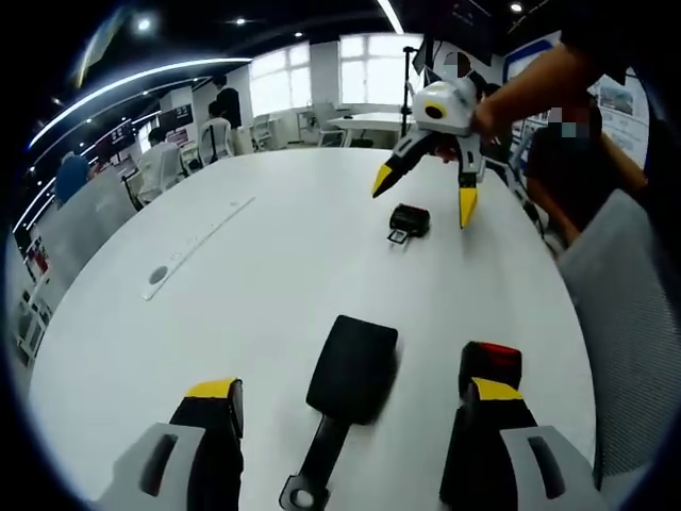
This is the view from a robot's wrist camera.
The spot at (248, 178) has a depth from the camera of 52.9 centimetres.
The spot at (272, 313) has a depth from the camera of 20.9 centimetres.
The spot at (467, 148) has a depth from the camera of 22.2 centimetres.
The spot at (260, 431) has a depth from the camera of 12.8 centimetres.
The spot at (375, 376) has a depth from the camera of 13.7 centimetres.
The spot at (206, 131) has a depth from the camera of 183.8 centimetres.
